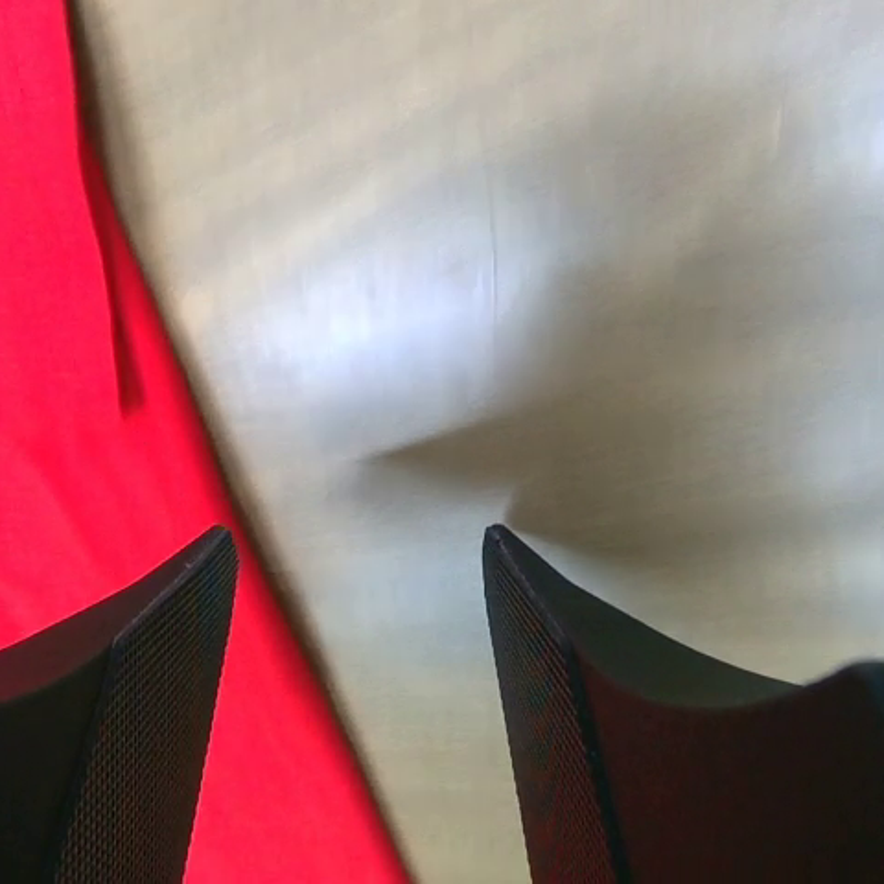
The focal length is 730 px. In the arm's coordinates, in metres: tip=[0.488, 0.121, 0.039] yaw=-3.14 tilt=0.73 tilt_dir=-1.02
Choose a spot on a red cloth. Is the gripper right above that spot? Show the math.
Red cloth: at (0, 450)
Where the gripper would land: (397, 508)
Gap right in the image ≈ -0.117 m
Gap up in the image ≈ 0.004 m
Image right, in the arm's axes = (cos(yaw), sin(yaw)) = (cos(-3.14), sin(-3.14)) = (-1.000, -0.002)
Image up, in the arm's axes = (-sin(yaw), cos(yaw)) = (0.002, -1.000)
Move = gap right × image right + gap up × image up = -0.117 × (-1.000, -0.002) + 0.004 × (0.002, -1.000) = (0.117, -0.004) m
Target = tip + move = (0.488, 0.121) + (0.117, -0.004) = (0.605, 0.117) m
Length of the move = √(0.117² + (-0.004)²) = 0.117 m
Lined up (within 0.02 m)? 0.117 ≥ 0.02, so no
